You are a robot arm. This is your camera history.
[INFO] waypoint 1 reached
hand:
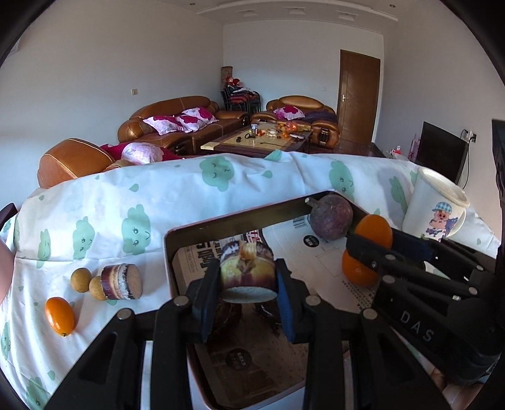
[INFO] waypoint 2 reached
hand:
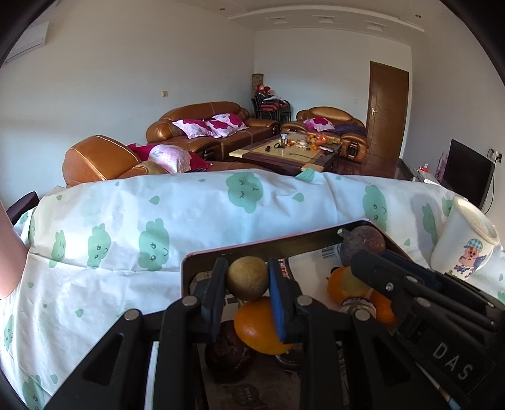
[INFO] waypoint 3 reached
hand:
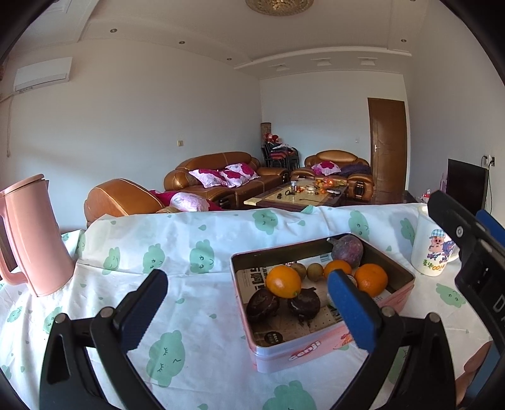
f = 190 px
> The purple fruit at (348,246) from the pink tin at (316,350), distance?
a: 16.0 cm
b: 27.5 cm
a: 16.0 cm
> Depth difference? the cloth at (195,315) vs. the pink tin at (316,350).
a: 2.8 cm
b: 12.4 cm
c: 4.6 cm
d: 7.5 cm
d: 7.5 cm
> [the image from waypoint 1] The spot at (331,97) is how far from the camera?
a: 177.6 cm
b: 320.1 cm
b: 320.1 cm
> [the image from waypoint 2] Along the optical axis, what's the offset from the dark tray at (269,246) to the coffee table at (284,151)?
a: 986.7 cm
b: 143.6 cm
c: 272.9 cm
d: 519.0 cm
b: 143.6 cm
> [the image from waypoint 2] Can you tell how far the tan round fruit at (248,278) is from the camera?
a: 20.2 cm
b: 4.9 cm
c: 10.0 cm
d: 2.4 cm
c: 10.0 cm
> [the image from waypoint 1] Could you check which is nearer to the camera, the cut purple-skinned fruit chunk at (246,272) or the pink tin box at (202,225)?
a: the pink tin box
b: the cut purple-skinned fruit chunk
b: the cut purple-skinned fruit chunk
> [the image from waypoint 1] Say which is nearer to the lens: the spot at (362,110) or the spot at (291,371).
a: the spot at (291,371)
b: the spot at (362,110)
a: the spot at (291,371)
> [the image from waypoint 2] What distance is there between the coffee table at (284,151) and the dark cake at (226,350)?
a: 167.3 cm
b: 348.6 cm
a: 167.3 cm
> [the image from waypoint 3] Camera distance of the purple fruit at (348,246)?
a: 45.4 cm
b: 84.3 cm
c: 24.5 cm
c: 24.5 cm
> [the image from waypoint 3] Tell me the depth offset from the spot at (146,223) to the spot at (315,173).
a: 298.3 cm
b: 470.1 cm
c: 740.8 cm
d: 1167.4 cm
a: 298.3 cm
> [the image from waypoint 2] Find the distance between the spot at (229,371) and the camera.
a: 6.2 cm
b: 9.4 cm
b: 9.4 cm
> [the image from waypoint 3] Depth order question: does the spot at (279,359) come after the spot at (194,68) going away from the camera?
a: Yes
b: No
b: No
